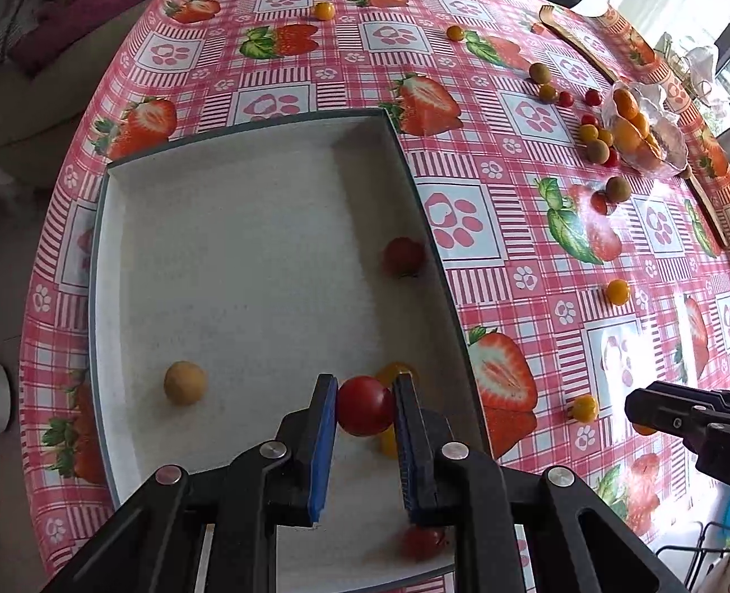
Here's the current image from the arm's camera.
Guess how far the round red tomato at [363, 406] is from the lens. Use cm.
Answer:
about 11.4 cm
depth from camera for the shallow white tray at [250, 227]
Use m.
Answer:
about 0.218 m
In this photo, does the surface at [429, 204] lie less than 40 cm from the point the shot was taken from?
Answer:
yes
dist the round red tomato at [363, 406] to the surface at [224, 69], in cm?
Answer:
about 34.2 cm
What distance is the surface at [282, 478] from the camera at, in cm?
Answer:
about 7.3 cm
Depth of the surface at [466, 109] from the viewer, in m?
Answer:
about 0.277 m
